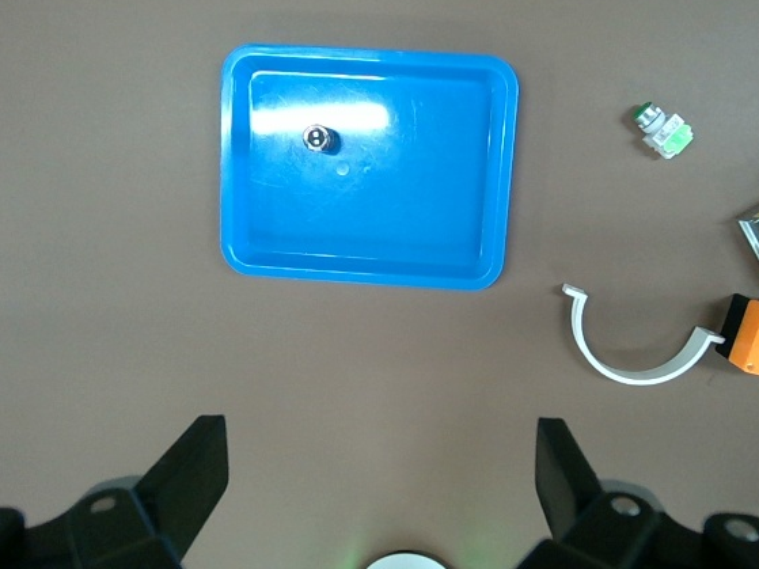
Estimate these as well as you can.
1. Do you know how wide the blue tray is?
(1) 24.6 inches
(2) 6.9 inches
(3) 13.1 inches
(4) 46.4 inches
(3) 13.1 inches
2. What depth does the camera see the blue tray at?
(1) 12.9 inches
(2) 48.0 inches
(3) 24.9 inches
(3) 24.9 inches
